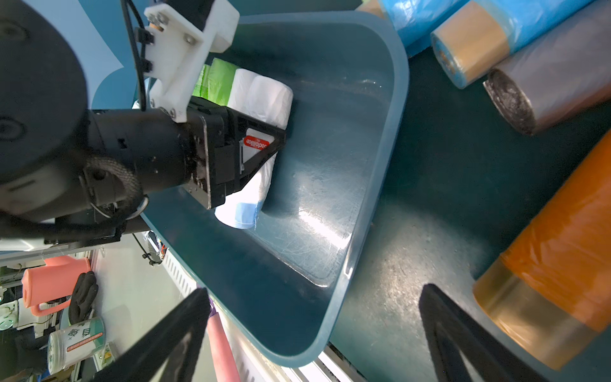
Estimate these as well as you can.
Question: What is the depth value of point (53, 283) (centimeters)?
Answer: 60.1 cm

Question: Tell me the distance from the viewpoint to point (518, 87). Report lengths in centimeters.
Answer: 12.0 cm

Question: How far from the camera would you say point (225, 262) is (centimeters)?
Answer: 25.1 cm

Question: I'd like to know how much farther point (373, 272) is than point (166, 353) from where the camera is. Report lengths in centimeters.
Answer: 13.2 cm

Question: Distance, point (518, 87) to point (427, 196) (centimeters)?
Answer: 8.6 cm

Question: Depth to point (427, 196), please. Report lengths in centimeters.
Answer: 17.9 cm

